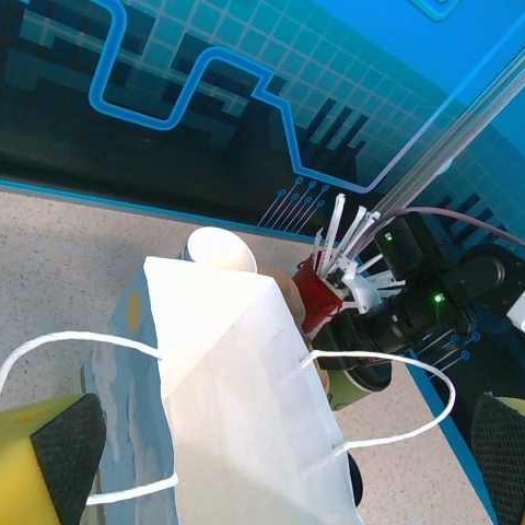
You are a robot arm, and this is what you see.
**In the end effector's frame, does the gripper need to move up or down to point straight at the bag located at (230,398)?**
down

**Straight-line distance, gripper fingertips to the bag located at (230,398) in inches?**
11.8 inches

